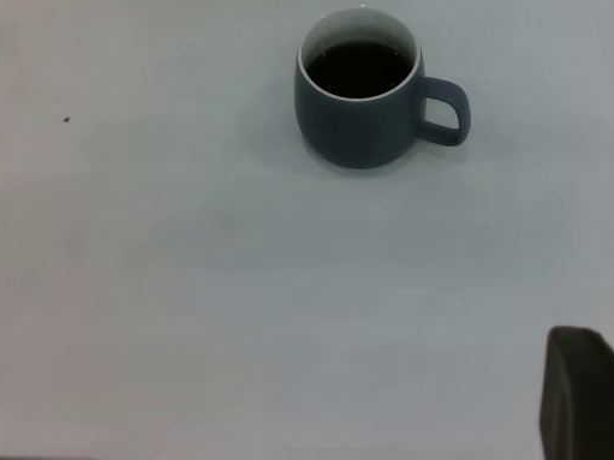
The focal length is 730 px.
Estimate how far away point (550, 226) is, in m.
0.52
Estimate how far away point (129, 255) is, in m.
0.50
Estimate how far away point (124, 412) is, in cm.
45.0
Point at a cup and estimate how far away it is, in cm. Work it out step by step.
Pixel: (355, 132)
Edge pixels: (354, 7), (395, 158)
Size in the image = √((395 - 354)² + (158 - 7)²) = 156 px
Real size ≈ 11.2 cm
Depth = focal length · real size / size in the image = 730 · 11.2 / 156 = 52.4 cm
